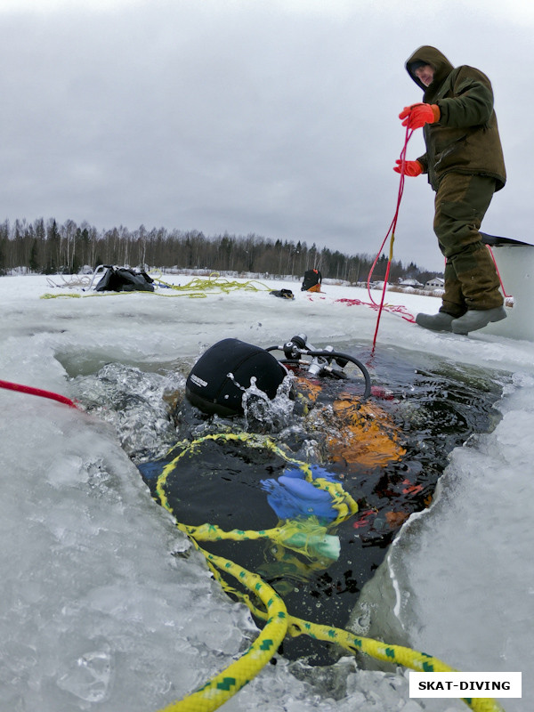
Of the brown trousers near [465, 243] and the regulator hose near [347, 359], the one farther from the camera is the brown trousers.
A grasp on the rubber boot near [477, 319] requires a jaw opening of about 0.1 meters.
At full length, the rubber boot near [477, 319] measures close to 0.3 meters.
